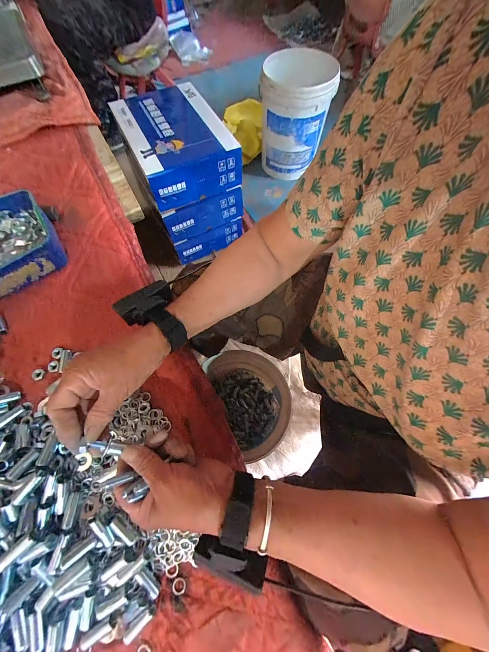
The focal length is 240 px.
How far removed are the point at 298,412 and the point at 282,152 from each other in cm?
107.9

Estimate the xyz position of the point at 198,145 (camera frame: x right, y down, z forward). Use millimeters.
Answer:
(-131, -514, 677)

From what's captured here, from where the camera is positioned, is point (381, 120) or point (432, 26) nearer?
point (432, 26)

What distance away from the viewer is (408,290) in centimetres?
24.5

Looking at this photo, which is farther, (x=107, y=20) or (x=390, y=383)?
(x=107, y=20)

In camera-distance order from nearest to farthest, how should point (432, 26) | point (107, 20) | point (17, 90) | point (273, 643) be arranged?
point (432, 26) < point (273, 643) < point (17, 90) < point (107, 20)

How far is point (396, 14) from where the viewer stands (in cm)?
107.7

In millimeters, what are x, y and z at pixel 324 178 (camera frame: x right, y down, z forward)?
(85, -156, 250)

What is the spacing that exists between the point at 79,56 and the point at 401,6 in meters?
1.43

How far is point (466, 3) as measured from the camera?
14.0cm

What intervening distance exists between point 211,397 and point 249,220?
101.6cm

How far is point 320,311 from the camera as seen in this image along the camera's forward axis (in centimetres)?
42.3

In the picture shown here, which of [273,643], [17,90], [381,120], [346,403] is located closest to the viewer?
[381,120]

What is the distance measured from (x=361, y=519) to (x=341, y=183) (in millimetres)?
331

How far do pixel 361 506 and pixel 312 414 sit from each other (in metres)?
0.55

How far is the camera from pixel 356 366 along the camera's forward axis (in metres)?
0.32

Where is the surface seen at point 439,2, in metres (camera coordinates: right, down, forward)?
(0.125, -0.207, 0.152)

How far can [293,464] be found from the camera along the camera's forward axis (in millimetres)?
724

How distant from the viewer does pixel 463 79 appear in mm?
154

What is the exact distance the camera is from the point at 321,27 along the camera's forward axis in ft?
5.53

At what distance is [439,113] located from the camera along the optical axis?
6.59 inches

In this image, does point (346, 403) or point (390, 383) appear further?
point (346, 403)

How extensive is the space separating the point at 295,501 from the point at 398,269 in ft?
0.84
